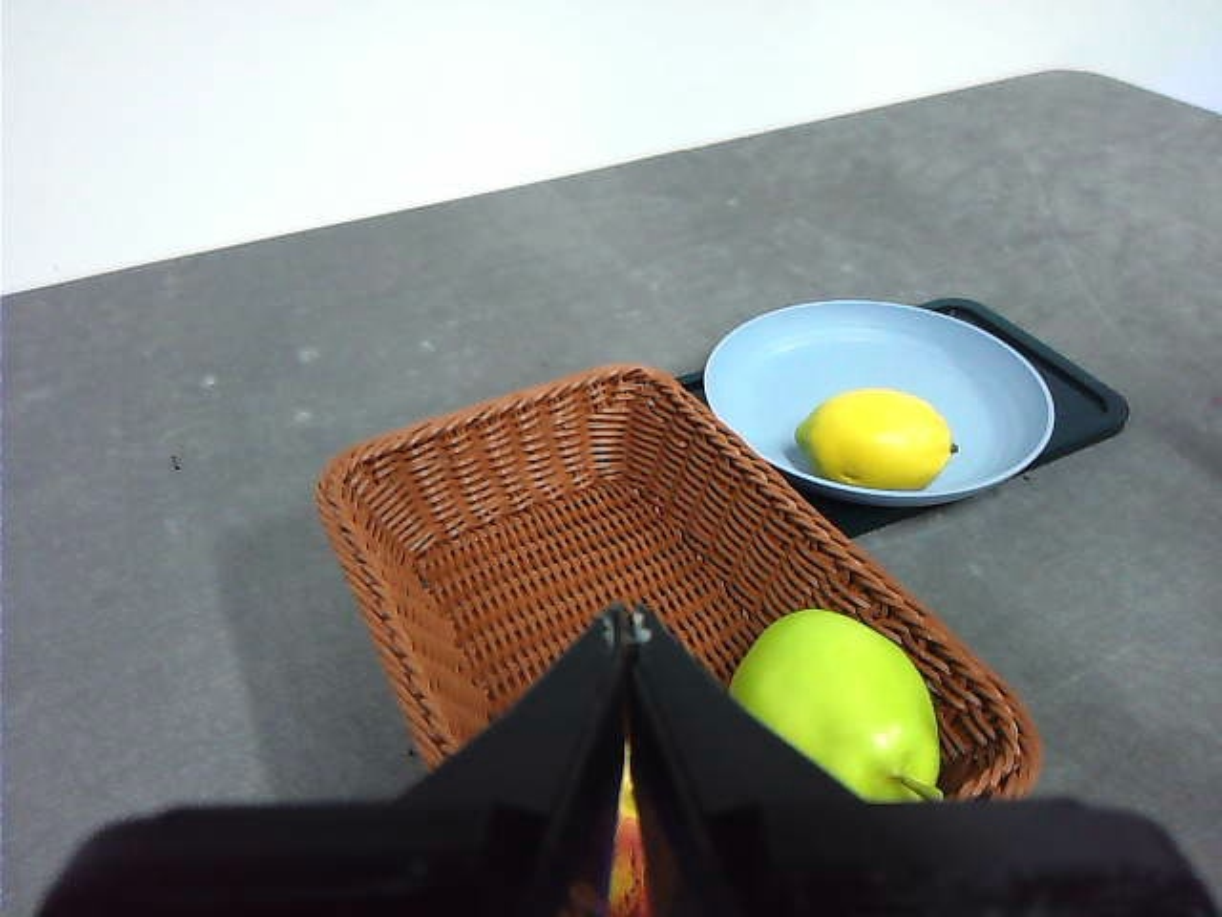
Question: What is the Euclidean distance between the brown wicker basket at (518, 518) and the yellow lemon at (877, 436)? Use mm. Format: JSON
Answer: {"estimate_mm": 194}

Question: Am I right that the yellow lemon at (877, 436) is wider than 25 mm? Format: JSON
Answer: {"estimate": true}

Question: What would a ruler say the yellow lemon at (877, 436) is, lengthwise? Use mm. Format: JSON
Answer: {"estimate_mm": 80}

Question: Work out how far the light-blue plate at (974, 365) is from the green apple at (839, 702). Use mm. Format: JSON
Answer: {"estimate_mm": 341}

